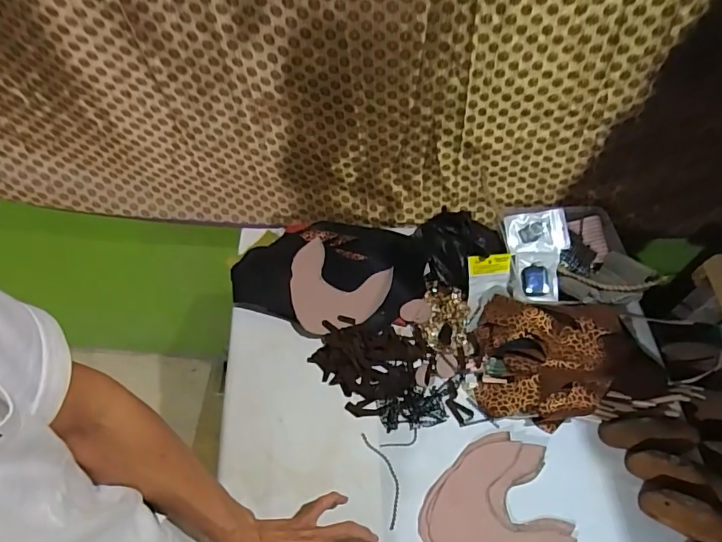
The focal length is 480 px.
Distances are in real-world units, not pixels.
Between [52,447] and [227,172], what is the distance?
28.11 inches

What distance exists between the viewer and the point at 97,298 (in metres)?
1.33

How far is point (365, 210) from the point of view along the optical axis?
98.4 centimetres

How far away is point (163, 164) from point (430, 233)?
1.714 ft

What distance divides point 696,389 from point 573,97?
1.586ft

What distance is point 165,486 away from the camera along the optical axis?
40.1cm

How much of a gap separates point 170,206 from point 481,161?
2.036ft

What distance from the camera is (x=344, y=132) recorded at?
2.795ft

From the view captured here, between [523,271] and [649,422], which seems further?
[523,271]

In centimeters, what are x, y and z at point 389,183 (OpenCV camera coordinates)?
(5.3, -16.2, 93.6)

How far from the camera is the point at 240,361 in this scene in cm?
72.4

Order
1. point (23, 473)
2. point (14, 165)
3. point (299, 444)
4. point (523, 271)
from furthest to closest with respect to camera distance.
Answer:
point (14, 165) → point (523, 271) → point (299, 444) → point (23, 473)

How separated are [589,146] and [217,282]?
0.91m

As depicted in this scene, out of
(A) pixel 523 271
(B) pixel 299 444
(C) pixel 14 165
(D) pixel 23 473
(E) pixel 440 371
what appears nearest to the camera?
(D) pixel 23 473

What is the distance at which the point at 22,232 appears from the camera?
1.08 m

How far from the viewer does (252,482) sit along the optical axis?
0.60 meters

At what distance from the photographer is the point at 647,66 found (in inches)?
28.97

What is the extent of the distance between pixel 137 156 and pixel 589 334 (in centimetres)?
84.1

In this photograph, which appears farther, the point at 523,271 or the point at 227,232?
the point at 227,232

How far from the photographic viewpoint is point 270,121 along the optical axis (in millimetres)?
845

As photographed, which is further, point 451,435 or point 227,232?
point 227,232

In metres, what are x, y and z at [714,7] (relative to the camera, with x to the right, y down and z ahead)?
(0.452, -0.332, 0.668)

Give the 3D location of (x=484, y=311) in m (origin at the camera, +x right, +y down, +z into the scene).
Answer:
(0.193, 0.066, 0.746)
